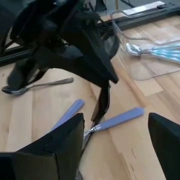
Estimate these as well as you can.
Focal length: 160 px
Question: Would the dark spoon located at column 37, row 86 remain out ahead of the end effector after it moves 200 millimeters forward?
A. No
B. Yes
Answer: B

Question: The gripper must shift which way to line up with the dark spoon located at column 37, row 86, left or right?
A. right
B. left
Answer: B

